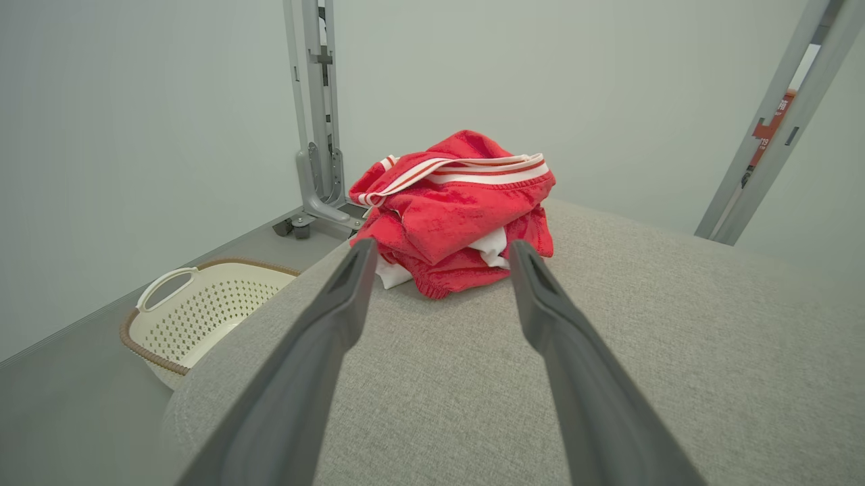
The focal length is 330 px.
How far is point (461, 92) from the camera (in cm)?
79.9
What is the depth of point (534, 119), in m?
0.757
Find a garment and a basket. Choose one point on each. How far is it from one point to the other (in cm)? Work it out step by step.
Garment: at (457, 212), depth: about 25.3 cm
Basket: at (196, 314), depth: about 65.8 cm
Gap across the image: about 52.4 cm
Depth gap = 65.8 - 25.3 = 40.5 cm
Total distance = sqrt(gap across the image^2 + depth gap^2) = sqrt(52.4^2 + 40.5^2) = 66.2 cm
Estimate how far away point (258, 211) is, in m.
0.881
